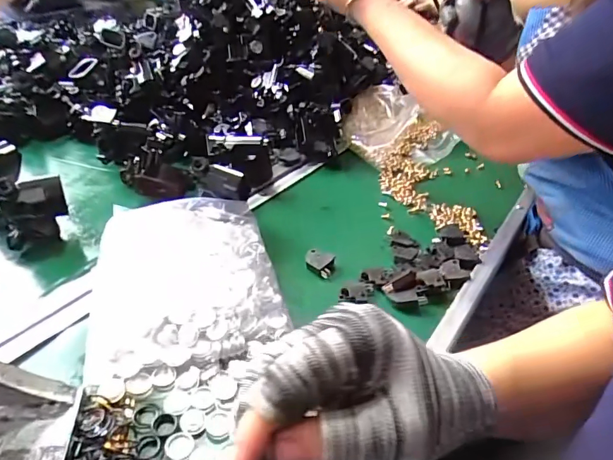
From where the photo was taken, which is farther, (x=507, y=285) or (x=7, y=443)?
(x=507, y=285)

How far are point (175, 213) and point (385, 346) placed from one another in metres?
0.328

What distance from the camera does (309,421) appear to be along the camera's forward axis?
180mm

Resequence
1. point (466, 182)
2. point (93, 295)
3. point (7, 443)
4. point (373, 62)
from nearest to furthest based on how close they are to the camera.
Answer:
point (7, 443) → point (93, 295) → point (466, 182) → point (373, 62)

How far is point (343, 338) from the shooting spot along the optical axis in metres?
0.188

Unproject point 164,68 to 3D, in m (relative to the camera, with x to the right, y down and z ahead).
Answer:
(-0.221, -0.251, 0.686)

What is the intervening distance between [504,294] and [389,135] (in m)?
0.274

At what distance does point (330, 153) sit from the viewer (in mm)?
614

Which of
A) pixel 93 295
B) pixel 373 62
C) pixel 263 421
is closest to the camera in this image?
pixel 263 421

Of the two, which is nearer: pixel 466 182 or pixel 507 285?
pixel 507 285

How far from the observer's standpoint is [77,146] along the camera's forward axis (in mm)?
615

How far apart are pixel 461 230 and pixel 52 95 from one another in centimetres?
58.4

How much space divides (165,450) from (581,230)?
0.450m

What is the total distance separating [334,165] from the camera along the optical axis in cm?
61.8

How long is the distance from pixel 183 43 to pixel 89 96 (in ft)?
0.606

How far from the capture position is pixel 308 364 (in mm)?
179

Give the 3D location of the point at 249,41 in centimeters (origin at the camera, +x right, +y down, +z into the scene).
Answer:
(-9.3, -30.9, 72.2)

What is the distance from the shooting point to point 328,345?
0.185 metres

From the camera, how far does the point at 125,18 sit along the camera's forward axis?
1.100 metres

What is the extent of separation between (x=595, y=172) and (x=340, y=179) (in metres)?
0.285

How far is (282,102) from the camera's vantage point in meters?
0.634

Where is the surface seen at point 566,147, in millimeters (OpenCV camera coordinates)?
(239, -76, 405)

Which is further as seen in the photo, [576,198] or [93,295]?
[576,198]
